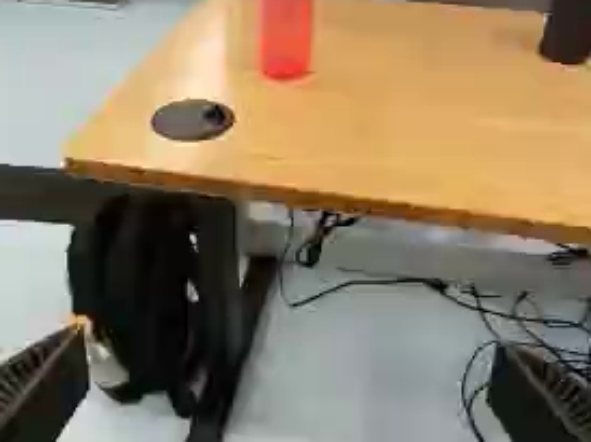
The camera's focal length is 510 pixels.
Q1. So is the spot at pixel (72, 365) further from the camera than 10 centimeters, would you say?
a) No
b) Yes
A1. b

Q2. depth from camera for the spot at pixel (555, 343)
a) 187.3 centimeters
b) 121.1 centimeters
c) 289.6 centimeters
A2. b

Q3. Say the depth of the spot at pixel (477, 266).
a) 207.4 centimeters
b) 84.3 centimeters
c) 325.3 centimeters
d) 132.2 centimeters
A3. d

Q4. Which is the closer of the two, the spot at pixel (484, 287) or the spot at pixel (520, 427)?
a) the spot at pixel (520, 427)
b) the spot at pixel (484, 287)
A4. a

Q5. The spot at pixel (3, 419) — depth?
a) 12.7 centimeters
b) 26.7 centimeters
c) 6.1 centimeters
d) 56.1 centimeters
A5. a

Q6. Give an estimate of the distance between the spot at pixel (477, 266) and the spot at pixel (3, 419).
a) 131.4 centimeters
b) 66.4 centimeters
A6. a

